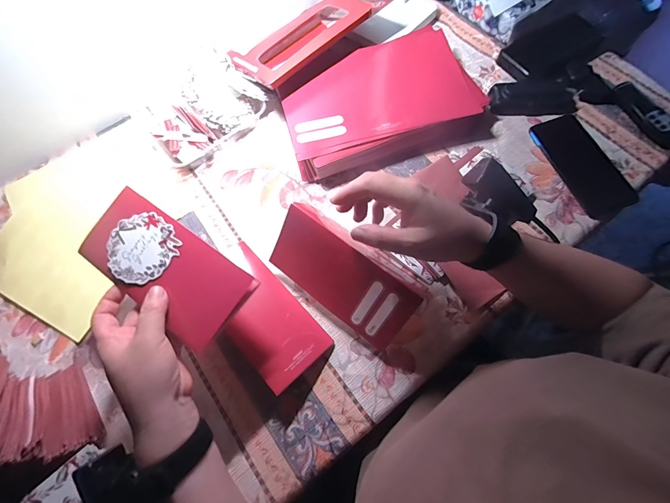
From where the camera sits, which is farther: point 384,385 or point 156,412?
point 384,385

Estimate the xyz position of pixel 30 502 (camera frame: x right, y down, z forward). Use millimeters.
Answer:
(-283, 234, 297)

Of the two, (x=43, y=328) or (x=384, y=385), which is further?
(x=43, y=328)

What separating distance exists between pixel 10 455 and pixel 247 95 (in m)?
0.478

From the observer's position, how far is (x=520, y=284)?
1.058 feet

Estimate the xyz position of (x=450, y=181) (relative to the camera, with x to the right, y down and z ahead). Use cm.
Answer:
(15.2, -9.2, 42.1)

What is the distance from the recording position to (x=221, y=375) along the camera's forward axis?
36.6 centimetres

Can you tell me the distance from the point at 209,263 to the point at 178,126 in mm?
282

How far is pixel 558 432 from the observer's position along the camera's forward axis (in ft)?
0.721

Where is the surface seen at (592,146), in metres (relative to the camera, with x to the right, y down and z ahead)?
(0.365, -0.150, 0.454)

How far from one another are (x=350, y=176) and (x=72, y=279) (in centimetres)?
39.2

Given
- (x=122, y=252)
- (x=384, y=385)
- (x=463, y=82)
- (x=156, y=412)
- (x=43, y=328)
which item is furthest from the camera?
(x=463, y=82)

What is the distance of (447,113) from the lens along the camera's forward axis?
49.8cm

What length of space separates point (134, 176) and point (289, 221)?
0.963ft

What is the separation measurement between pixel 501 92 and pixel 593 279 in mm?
314

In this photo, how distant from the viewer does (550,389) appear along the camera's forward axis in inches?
9.89

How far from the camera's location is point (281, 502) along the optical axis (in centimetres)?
32.1

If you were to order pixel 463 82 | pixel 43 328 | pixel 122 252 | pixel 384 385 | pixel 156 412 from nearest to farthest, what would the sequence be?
pixel 156 412 → pixel 122 252 → pixel 384 385 → pixel 43 328 → pixel 463 82

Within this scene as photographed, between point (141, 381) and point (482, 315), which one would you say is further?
point (482, 315)

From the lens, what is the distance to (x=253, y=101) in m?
0.482

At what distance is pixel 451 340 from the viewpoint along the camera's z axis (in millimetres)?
369

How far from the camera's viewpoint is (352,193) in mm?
284

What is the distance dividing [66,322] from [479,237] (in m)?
0.480
